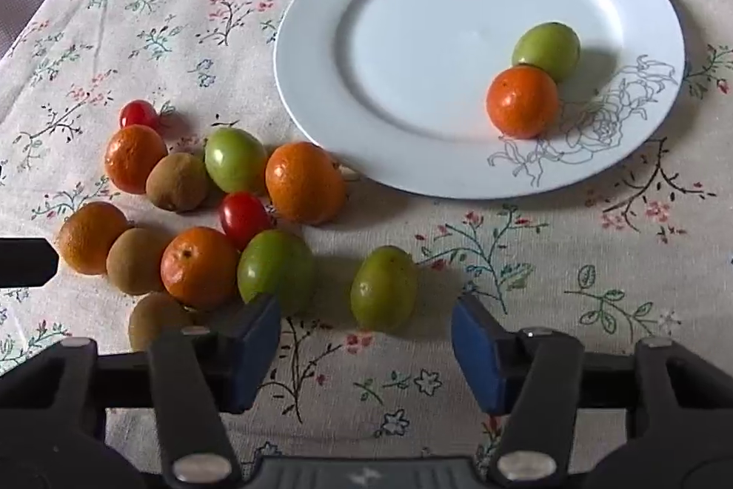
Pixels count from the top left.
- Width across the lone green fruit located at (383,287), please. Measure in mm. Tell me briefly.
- 24 millimetres
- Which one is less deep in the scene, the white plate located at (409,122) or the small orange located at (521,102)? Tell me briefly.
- the small orange
